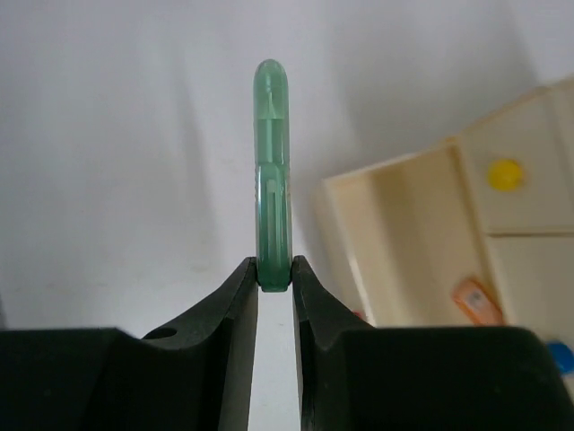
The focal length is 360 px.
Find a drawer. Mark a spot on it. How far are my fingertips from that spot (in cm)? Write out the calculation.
Where the fingertips would meet: pixel (276, 263), depth ≈ 14.9 cm
Drawer: pixel (521, 135), depth ≈ 19.3 cm
Ahead = object depth − fingertip depth = 19.3 − 14.9 = 4.4 cm
Right of the fingertips ≈ 13.3 cm
Down from the fingertips ≈ -6.5 cm
Total distance = √(ahead² + right² + down²) = √(4.4² + 13.3² + (-6.5)²) = 15.4 cm
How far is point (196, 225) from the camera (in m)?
0.304
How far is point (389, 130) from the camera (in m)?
0.328
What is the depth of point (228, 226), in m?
0.307
